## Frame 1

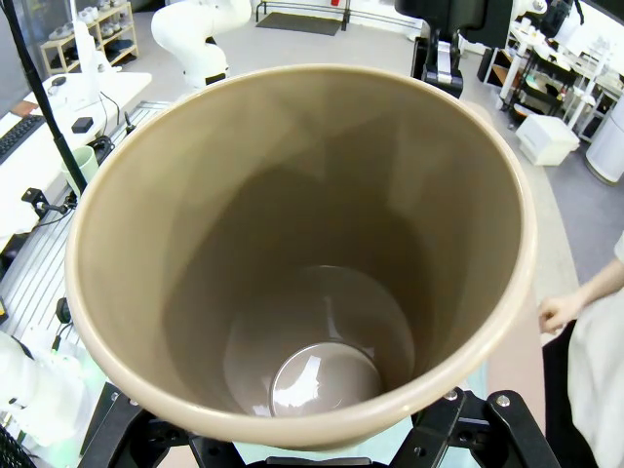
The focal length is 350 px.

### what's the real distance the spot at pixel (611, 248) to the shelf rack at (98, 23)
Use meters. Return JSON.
{"answer_m": 4.43}

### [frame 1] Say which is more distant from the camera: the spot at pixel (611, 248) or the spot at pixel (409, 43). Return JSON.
{"answer": "spot at pixel (409, 43)"}

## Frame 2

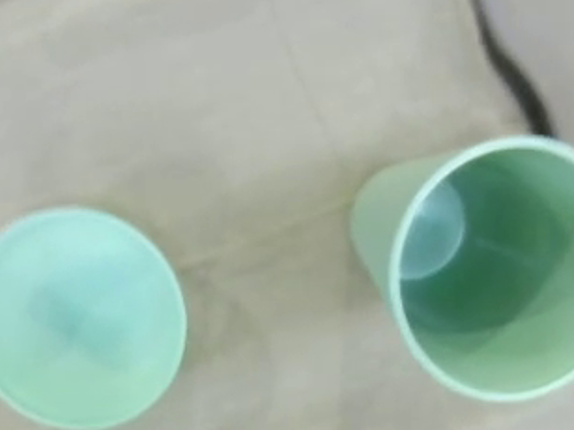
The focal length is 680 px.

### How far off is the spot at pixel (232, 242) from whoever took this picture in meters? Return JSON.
{"answer_m": 0.37}

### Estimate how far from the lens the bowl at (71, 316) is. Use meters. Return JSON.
{"answer_m": 0.36}

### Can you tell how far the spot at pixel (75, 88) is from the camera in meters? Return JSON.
{"answer_m": 0.36}

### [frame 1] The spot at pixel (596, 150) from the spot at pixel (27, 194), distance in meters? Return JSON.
{"answer_m": 3.63}

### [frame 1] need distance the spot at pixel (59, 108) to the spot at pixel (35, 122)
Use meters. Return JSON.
{"answer_m": 0.10}

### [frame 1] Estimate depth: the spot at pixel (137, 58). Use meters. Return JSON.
{"answer_m": 2.82}

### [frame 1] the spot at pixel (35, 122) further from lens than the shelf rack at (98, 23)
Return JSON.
{"answer": false}

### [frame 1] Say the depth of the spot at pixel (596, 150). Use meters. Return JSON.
{"answer_m": 2.28}

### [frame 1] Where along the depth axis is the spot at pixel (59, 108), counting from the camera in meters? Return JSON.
{"answer_m": 0.92}

